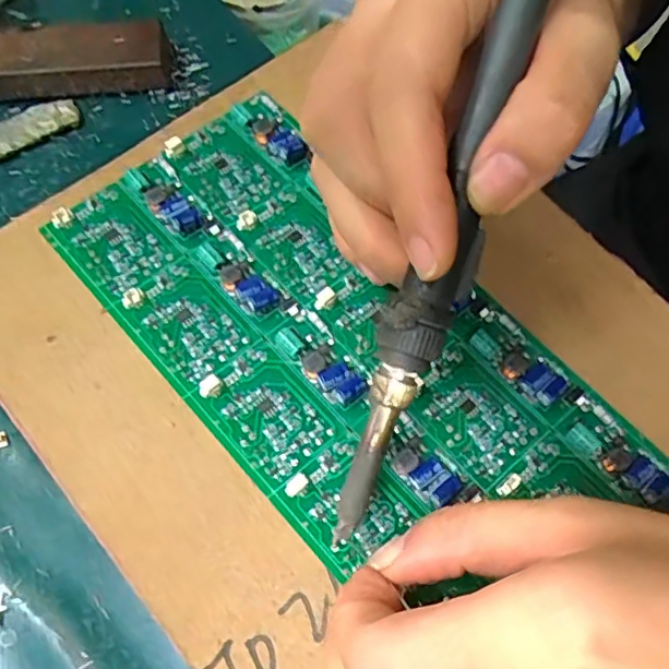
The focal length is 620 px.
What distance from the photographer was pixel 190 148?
0.843 feet

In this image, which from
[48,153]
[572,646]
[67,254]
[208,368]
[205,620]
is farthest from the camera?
[48,153]

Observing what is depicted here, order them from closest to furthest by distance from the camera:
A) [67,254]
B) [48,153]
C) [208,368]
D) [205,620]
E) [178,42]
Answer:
[205,620] → [208,368] → [67,254] → [48,153] → [178,42]

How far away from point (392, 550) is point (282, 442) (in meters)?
0.056

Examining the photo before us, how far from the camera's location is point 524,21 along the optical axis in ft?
0.527

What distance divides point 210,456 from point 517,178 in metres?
0.132

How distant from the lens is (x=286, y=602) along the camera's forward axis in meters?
0.189

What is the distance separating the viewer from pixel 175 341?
0.218 metres

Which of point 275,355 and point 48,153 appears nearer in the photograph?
point 275,355

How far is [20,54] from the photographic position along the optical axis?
0.306m

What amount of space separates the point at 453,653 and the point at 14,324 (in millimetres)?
201

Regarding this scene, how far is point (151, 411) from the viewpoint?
0.221 metres

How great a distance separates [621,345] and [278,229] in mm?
137

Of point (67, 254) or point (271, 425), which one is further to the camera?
point (67, 254)

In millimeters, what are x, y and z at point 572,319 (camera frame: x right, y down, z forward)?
(92, -5, 235)

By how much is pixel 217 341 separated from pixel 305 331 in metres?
0.030

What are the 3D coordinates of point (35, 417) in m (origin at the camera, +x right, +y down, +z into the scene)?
(-0.104, 0.030, 0.221)

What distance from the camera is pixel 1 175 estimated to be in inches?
11.60

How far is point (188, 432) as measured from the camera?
0.711 ft

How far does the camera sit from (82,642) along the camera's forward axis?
7.85 inches

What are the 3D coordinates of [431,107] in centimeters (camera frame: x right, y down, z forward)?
(2.3, -5.3, 15.2)
